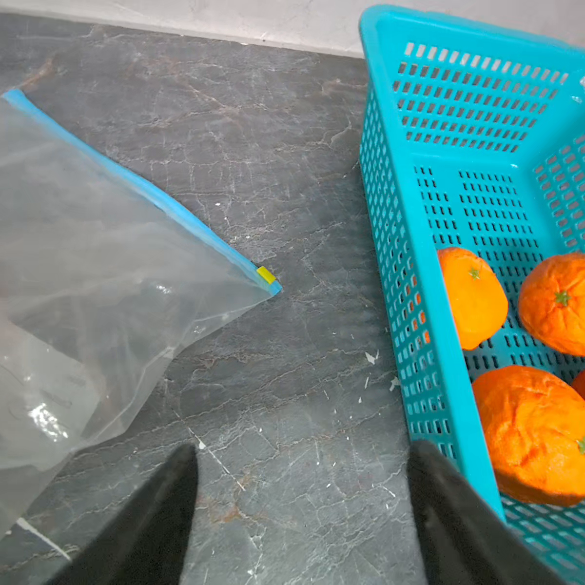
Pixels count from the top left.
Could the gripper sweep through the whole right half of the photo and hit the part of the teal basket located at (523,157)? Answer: yes
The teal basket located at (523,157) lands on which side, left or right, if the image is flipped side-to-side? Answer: left
